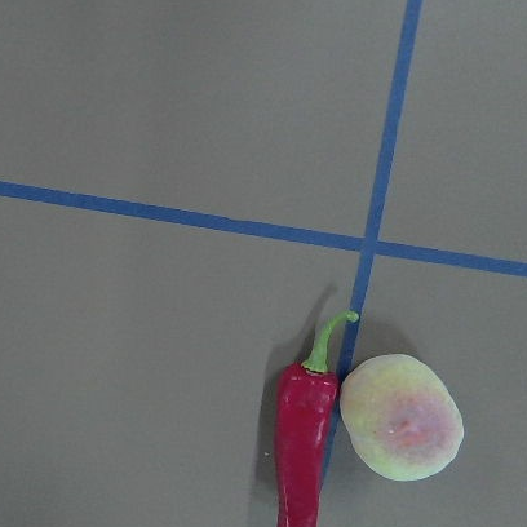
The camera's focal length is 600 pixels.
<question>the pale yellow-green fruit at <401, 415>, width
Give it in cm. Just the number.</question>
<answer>7.0</answer>
